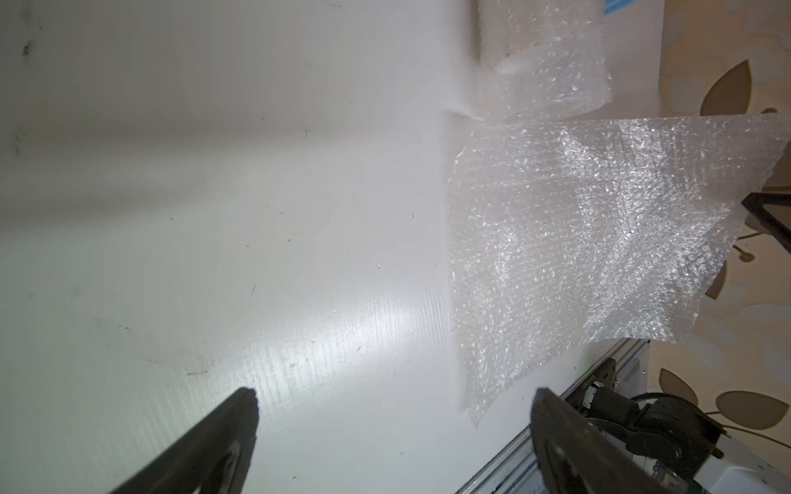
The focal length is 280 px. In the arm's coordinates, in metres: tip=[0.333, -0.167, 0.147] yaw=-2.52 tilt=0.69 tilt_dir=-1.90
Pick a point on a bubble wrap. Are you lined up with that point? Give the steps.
Bubble wrap: at (542, 33)
Where the gripper would land if it went straight down: (296, 304)
Gap right in the image ≈ 0.176 m
Gap up in the image ≈ 0.195 m
Image right, in the arm's axes = (cos(yaw), sin(yaw)) = (cos(-2.52), sin(-2.52)) = (-0.813, -0.582)
Image up, in the arm's axes = (-sin(yaw), cos(yaw)) = (0.582, -0.813)
Move = gap right × image right + gap up × image up = 0.176 × (-0.813, -0.582) + 0.195 × (0.582, -0.813) = (-0.030, -0.261) m
New position = tip + move = (0.333, -0.167) + (-0.030, -0.261) = (0.303, -0.428) m
Length of the move = √((-0.030)² + (-0.261)²) = 0.263 m
Lined up (within 0.02 m)? 0.263 ≥ 0.02, so no
